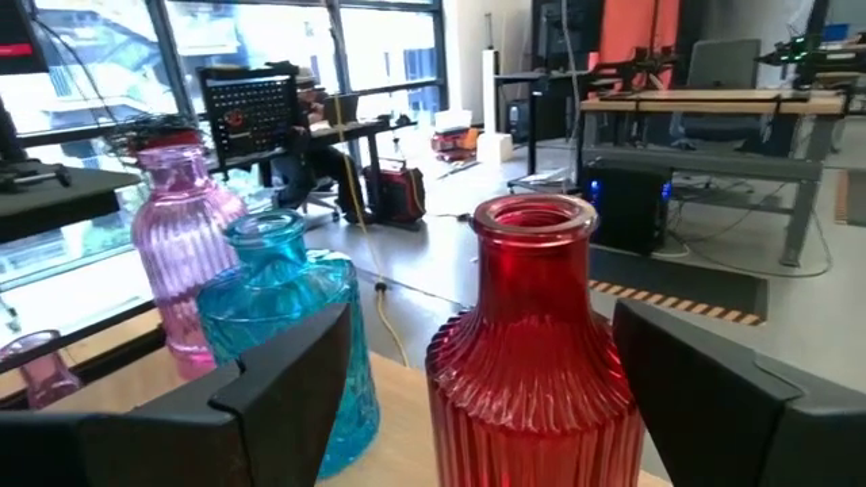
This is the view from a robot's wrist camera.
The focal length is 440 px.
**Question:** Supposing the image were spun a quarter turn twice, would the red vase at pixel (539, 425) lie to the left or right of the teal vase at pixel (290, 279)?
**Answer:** Left

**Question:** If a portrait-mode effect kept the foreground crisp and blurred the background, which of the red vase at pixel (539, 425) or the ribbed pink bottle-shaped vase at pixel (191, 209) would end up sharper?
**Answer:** The red vase

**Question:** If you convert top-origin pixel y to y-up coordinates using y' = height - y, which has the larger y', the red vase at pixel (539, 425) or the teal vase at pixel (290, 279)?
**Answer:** The teal vase

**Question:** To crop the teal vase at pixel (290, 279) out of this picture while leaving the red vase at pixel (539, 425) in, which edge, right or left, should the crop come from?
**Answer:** Left

